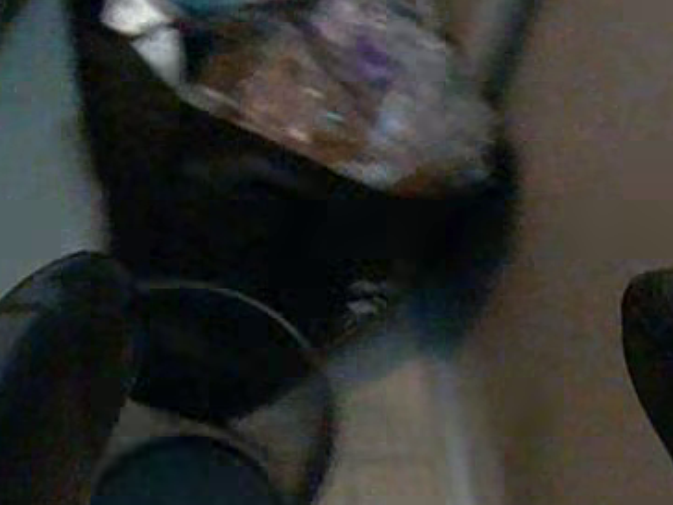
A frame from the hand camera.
Prompt: If you measured from the camera, how much farther would the spot at pixel (463, 381) be than the spot at pixel (108, 333)? Report lengths in millimeters.
Response: 773 millimeters

Prompt: If you measured from the camera, how much farther would the spot at pixel (494, 441) be than the spot at pixel (485, 113)? Report lengths in millimeters.
Response: 128 millimeters

Prompt: If you measured from the camera, how much farther would the spot at pixel (178, 73) be than the spot at pixel (557, 36)? Report lengths in millimeters.
Response: 105 millimeters

Prompt: Given 1000 millimeters, is the spot at pixel (228, 82) nearer the camera than that? Answer yes or no.
Response: yes

